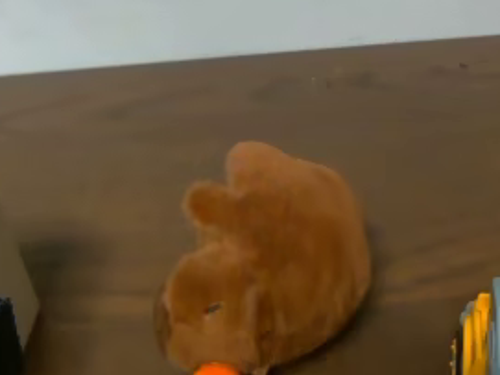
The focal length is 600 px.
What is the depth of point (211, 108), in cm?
53.0
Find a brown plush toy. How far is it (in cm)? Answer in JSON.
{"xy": [266, 289], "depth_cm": 25.7}
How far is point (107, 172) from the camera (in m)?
0.452
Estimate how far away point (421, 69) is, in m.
0.571
